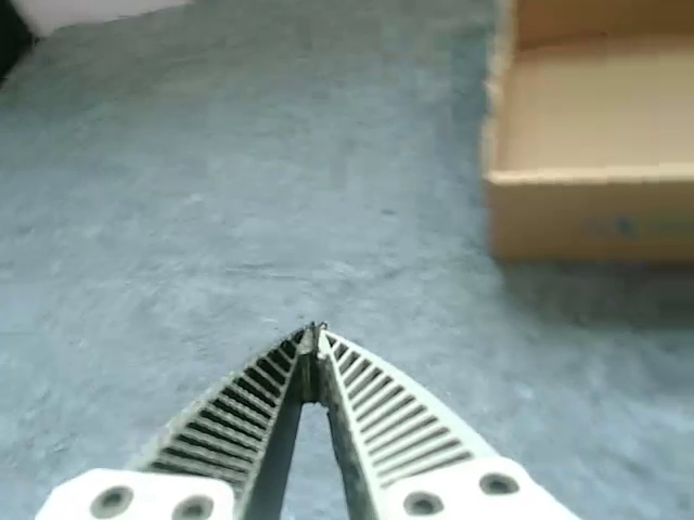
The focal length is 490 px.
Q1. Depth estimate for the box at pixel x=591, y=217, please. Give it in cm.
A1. 17 cm.

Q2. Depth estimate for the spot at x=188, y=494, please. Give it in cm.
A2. 7 cm.

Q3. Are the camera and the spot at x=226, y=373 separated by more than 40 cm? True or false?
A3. False.

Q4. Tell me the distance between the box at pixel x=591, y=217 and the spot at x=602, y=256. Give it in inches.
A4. 1 in.

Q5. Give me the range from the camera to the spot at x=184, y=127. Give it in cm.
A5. 33 cm.

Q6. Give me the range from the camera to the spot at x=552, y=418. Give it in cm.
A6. 17 cm.

